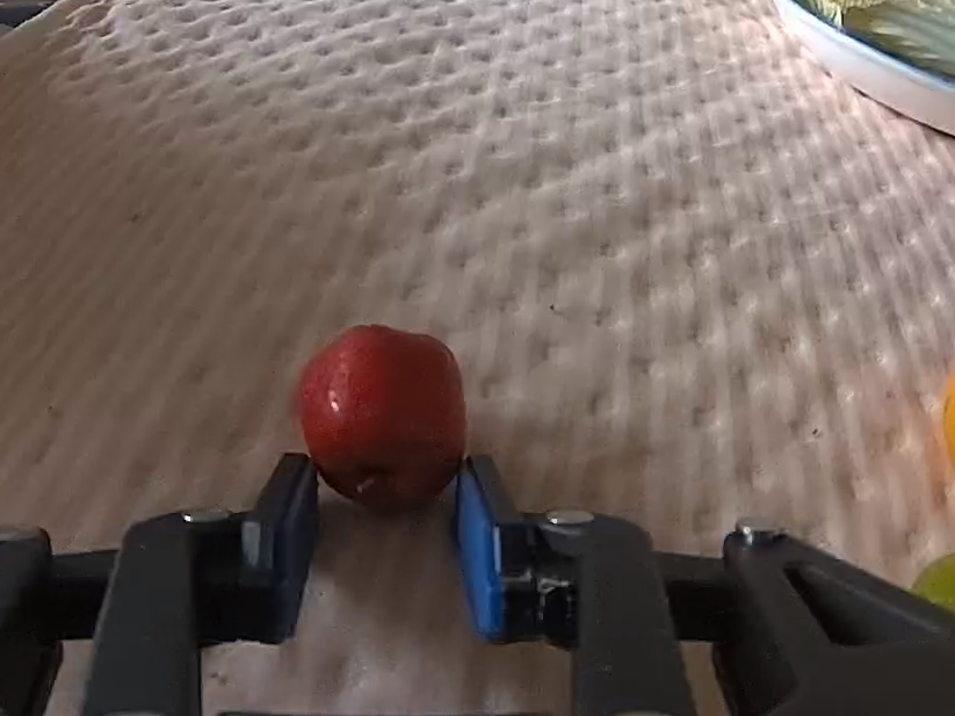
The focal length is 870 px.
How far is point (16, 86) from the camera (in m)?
0.32
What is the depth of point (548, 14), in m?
0.37
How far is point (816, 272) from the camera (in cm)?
23.0
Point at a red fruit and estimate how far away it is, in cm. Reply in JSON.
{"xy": [383, 416], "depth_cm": 14.9}
